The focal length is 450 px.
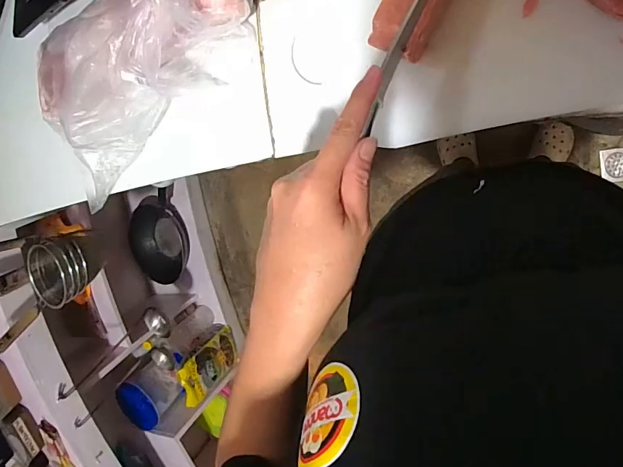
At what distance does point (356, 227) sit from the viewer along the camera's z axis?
0.870ft

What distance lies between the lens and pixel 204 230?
1.500 metres

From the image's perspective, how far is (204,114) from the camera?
16.78 inches

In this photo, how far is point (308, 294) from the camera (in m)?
0.266

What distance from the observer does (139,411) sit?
123.5 centimetres

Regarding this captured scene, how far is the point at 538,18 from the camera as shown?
278 millimetres

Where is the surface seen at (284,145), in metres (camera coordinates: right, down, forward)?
(-0.027, -0.077, 0.401)

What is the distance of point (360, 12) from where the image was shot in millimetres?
336

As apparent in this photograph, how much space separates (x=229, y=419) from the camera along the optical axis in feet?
1.082

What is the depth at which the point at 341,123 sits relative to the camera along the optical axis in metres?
0.264
